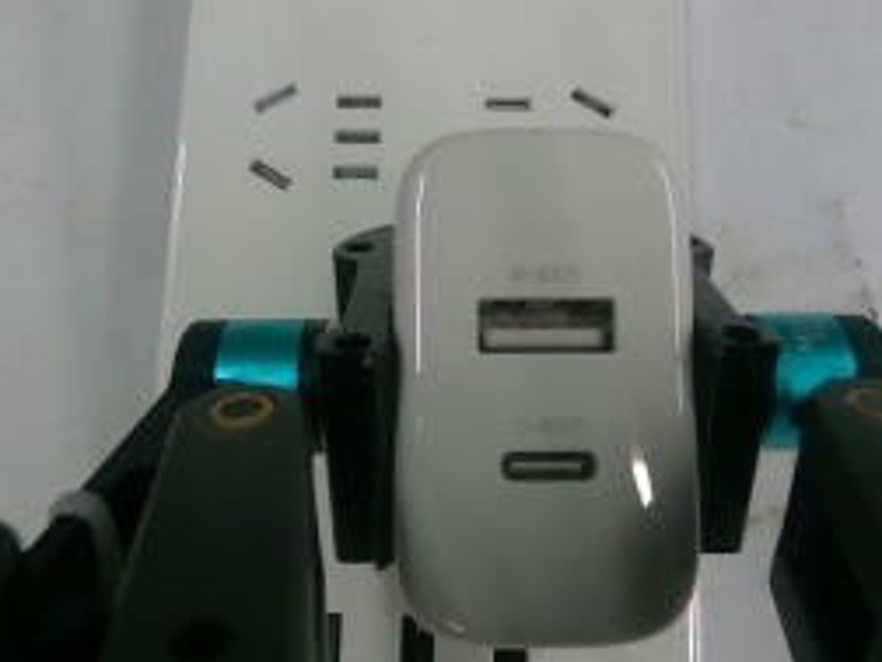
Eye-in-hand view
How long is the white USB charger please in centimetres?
6.0
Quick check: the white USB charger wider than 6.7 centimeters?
No.
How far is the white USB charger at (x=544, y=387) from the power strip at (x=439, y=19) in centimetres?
7.6
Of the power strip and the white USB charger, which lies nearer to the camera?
white USB charger
